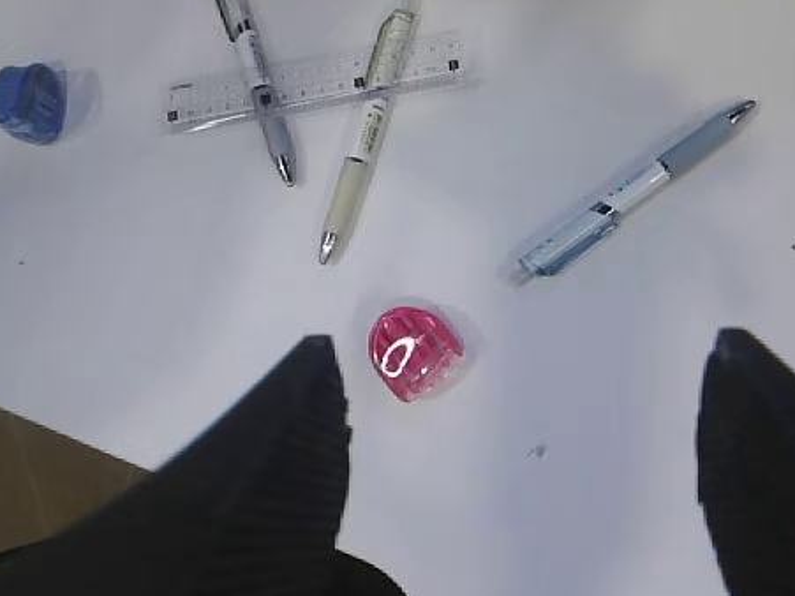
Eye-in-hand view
Question: Which direction, right or left, do you sweep the pink sharpener to get it farther from the gripper, as the camera sees it?
(A) right
(B) left
Answer: (B) left

Question: Someone who gets it wrong says the pink sharpener is on which side of the gripper in the camera view, left or right?
(A) left
(B) right
Answer: (B) right

